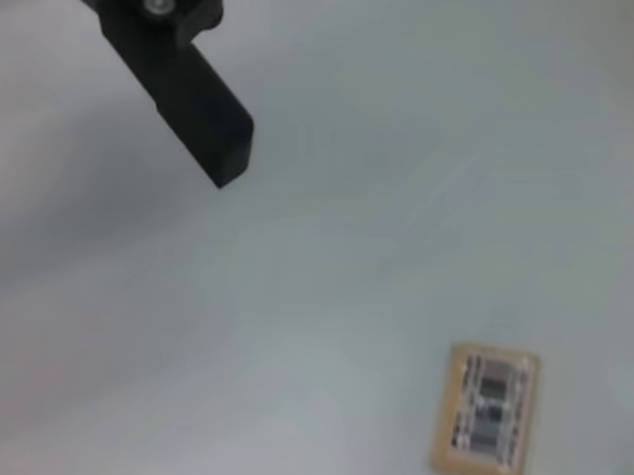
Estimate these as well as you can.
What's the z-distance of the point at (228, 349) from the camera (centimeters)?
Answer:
25.8 centimeters.
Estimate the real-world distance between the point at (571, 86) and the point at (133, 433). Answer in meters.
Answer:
0.149 meters.
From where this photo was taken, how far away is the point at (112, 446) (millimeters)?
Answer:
254 millimeters.
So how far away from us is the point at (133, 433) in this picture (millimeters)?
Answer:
255 millimeters.
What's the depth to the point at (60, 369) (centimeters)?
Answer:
26.2 centimeters.
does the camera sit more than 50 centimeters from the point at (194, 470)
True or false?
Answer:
False.
